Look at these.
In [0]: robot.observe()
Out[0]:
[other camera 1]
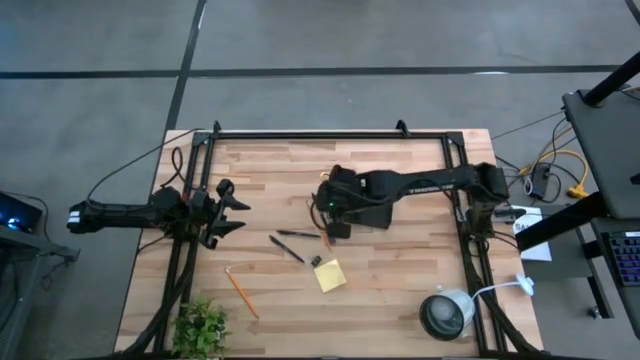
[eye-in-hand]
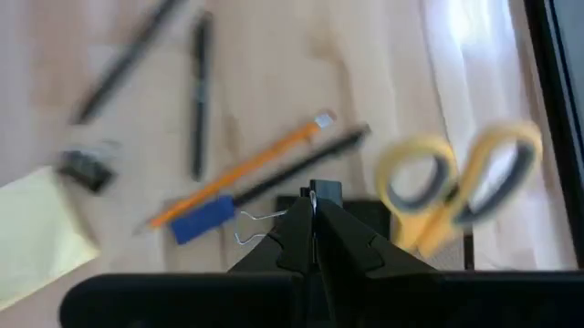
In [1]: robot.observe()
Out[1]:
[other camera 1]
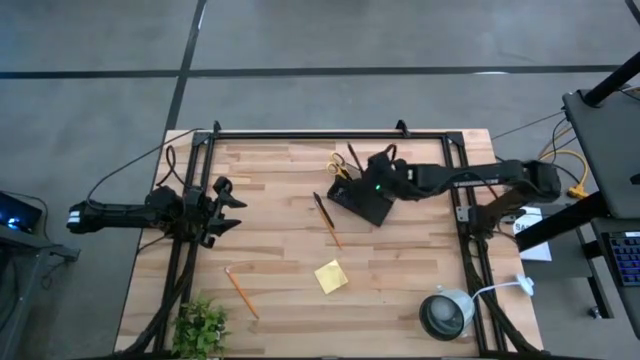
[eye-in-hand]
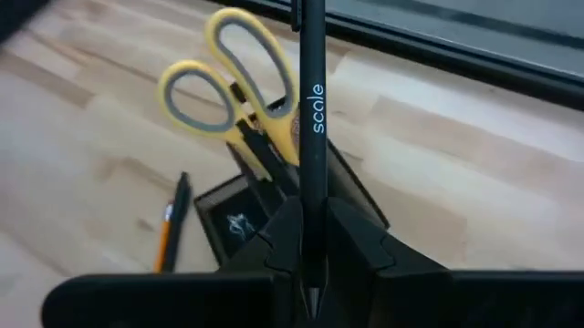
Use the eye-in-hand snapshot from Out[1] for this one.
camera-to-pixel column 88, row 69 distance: 39 cm.
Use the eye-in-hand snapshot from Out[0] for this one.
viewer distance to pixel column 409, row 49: 29 cm.
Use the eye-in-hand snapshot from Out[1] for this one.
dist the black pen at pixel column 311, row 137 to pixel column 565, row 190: 26 cm.
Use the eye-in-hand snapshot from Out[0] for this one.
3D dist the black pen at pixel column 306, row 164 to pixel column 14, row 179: 21 cm.
